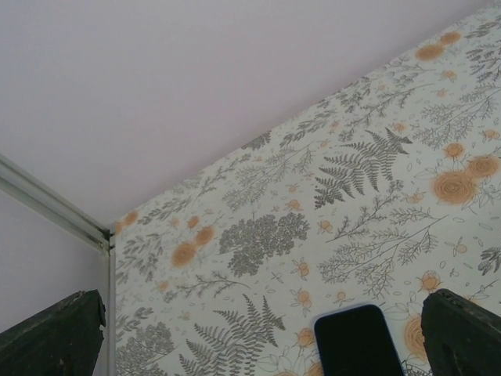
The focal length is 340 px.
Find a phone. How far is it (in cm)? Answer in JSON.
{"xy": [354, 338], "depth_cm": 33.2}
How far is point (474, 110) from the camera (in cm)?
43.5
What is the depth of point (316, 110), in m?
0.564
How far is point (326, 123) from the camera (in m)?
0.535
